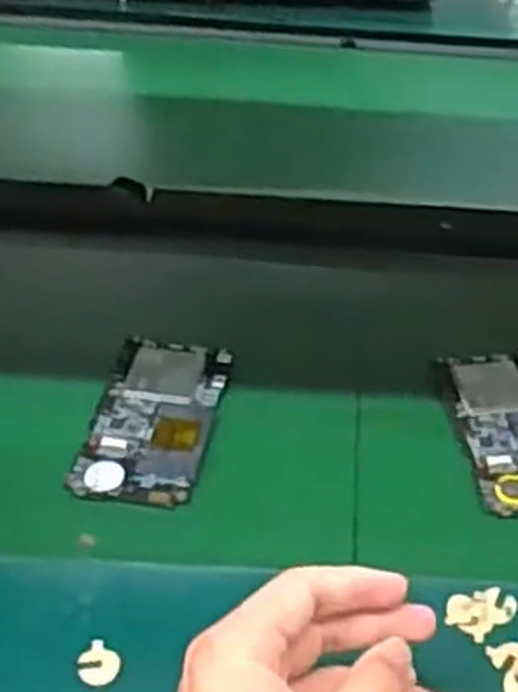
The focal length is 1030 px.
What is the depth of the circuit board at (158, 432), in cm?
57.9
